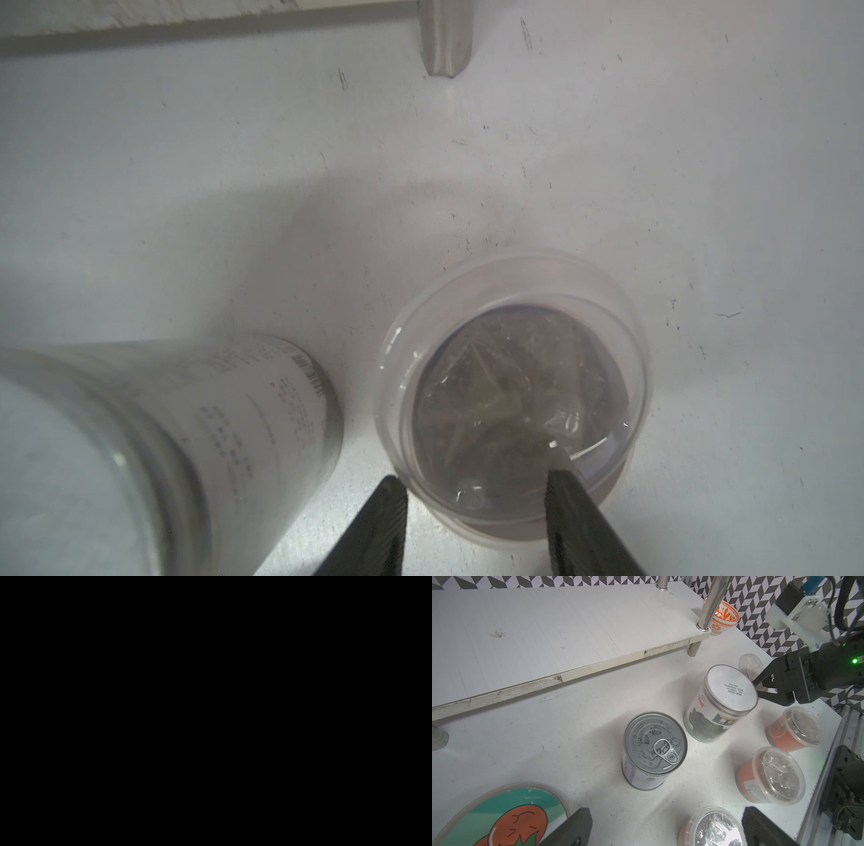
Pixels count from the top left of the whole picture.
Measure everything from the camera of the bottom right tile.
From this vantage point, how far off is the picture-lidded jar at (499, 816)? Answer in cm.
11.9cm
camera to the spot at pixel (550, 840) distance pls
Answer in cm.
6.6cm
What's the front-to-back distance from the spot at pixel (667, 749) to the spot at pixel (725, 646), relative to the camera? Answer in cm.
29.5cm
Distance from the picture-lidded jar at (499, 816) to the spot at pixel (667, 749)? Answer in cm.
14.6cm
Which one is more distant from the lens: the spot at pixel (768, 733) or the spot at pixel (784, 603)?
the spot at pixel (768, 733)
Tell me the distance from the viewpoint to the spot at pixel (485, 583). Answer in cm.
36.6cm
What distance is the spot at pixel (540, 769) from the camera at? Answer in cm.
21.5cm
